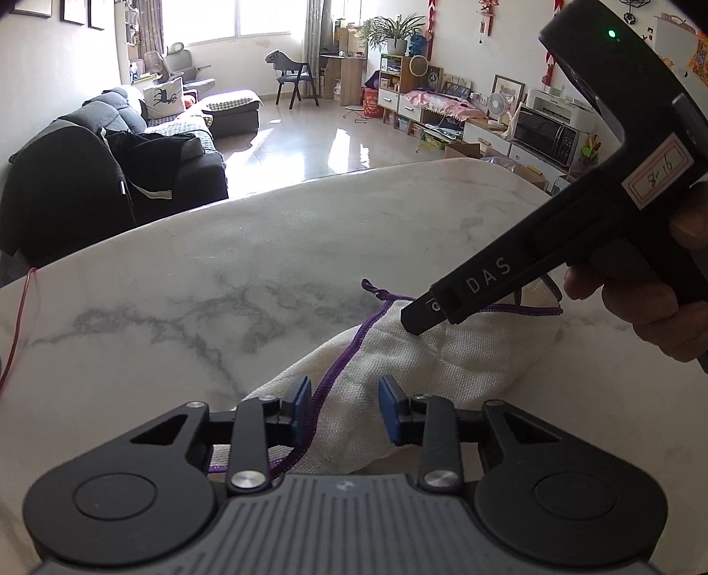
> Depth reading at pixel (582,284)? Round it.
The camera is separated from pixel (582,284) by 0.12m.
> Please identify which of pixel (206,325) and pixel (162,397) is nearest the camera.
Measured from the camera, the closer of pixel (206,325) and pixel (162,397) is pixel (162,397).
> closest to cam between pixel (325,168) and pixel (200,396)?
Of pixel (200,396) and pixel (325,168), the one nearer the lens is pixel (200,396).
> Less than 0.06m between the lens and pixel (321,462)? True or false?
False
